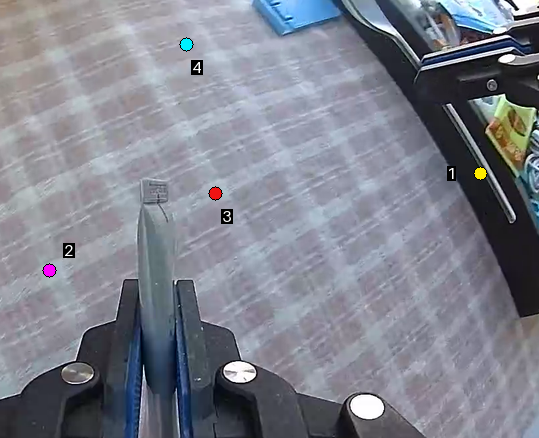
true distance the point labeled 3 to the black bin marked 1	0.202 m
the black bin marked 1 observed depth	0.281 m
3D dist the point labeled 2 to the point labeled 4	0.166 m
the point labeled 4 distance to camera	0.247 m
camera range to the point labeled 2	0.177 m
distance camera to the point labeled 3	0.221 m
